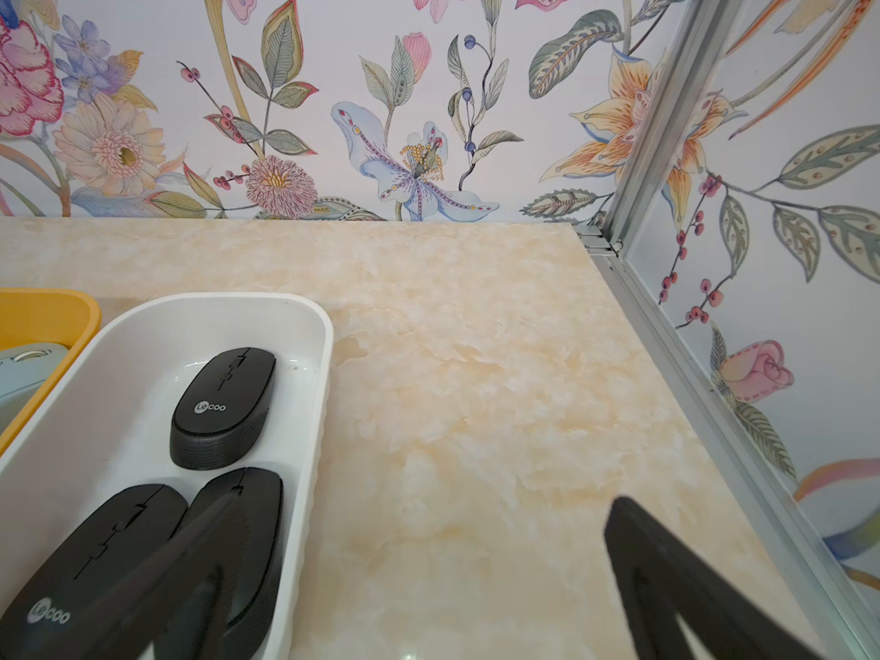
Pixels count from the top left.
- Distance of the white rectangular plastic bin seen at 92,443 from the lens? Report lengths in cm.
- 25.6 cm
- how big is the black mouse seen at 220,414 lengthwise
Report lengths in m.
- 0.092 m
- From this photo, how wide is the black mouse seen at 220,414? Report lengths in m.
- 0.060 m
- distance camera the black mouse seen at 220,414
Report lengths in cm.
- 26.1 cm
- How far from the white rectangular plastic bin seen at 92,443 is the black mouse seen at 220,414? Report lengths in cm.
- 8.6 cm
